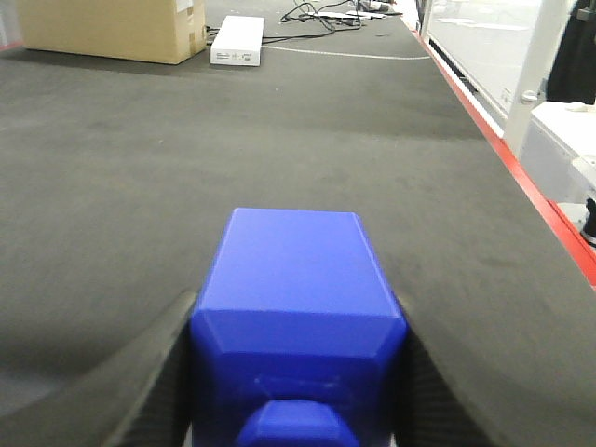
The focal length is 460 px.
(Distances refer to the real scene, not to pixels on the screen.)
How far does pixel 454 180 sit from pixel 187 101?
0.600 metres

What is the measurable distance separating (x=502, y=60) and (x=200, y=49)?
87.2 cm

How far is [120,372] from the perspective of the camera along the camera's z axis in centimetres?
8.2

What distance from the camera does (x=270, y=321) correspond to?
0.096 metres

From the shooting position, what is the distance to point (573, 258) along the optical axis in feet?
1.880

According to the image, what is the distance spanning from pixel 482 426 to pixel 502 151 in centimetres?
88.7

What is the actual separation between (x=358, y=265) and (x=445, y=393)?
4.5cm

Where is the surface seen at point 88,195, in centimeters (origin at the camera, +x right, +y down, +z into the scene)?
(-28.8, -1.9, 64.2)

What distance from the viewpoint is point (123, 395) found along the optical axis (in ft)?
0.243

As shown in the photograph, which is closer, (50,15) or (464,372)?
(464,372)

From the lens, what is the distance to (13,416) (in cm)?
7.0

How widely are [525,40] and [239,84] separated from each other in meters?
0.645

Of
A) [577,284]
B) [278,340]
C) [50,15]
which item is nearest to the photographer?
[278,340]

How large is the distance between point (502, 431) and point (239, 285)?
2.39 inches

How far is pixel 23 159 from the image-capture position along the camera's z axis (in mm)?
724

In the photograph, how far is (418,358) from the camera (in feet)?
0.307

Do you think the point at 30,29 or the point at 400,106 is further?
the point at 30,29

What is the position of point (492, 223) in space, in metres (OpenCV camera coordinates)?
(0.267, 0.021, 0.636)

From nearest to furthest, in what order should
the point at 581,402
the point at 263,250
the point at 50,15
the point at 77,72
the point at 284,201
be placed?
the point at 263,250, the point at 581,402, the point at 284,201, the point at 77,72, the point at 50,15

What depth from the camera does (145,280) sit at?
0.495 meters

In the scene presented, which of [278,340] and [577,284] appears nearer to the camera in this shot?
[278,340]

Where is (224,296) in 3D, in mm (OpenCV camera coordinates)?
(-16, 20, 103)

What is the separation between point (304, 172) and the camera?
2.449 ft
